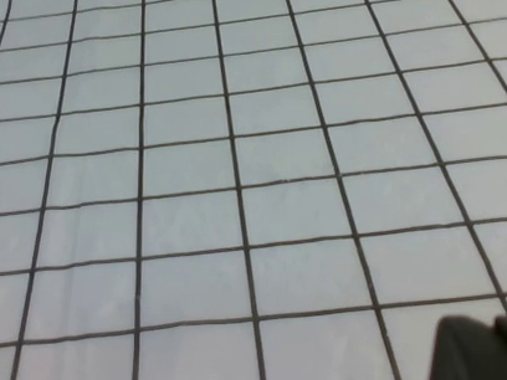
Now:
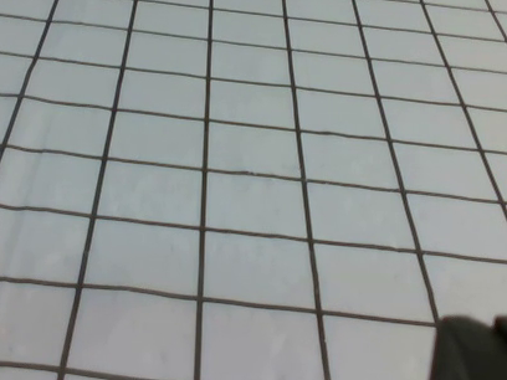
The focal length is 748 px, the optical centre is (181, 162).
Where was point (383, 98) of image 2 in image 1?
[404, 72]
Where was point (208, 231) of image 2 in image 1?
[252, 249]
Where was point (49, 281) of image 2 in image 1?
[107, 332]
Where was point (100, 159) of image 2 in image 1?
[135, 201]
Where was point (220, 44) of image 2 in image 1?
[232, 57]
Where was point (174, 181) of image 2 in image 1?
[210, 206]
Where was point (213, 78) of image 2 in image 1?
[231, 94]
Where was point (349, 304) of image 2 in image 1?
[406, 293]
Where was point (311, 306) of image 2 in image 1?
[367, 302]
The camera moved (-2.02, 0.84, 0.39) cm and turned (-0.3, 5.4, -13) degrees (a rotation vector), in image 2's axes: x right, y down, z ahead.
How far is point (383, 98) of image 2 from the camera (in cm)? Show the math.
Same point in image 1: (404, 72)
Lens distortion: small
With the camera's turn undone = (404, 72) rotated by (0.3, -5.4, 13) degrees = (344, 114)
Shift in x = 344 - 383 = -39 px
Pixels from centre = 344 - 181 = 163 px
Depth = (focal length * move right - pixels from centre * move ahead) / shift = (748 * (-2.02) - 163 * 0.39) / (-39) = (-1510.96 - 63.57) / (-39) = -1574.53 / (-39) = 40.4 cm
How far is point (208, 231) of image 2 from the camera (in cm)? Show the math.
Same point in image 1: (252, 249)
Lens distortion: small
With the camera's turn undone = (252, 249) rotated by (0.3, -5.4, 13) degrees = (161, 251)
Shift in x = 161 - 208 = -47 px
Pixels from centre = 161 - 181 = -20 px
Depth = (focal length * move right - pixels from centre * move ahead) / shift = (748 * (-2.02) - (-20) * 0.39) / (-47) = (-1510.96 - (-7.8)) / (-47) = -1503.16 / (-47) = 32.0 cm
